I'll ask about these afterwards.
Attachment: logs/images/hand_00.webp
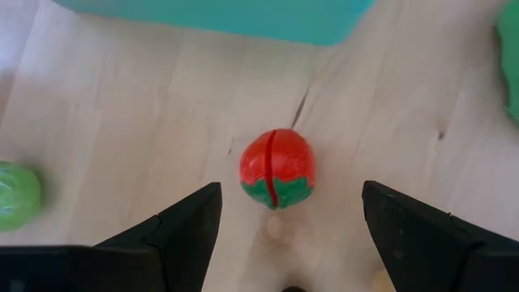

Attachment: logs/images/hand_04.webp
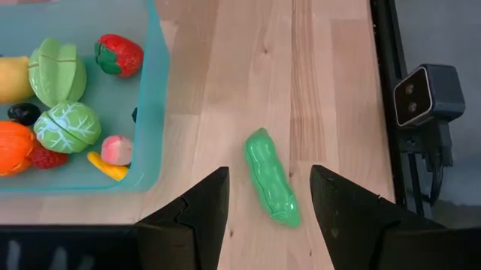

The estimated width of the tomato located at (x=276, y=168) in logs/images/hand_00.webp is 1.5 inches.
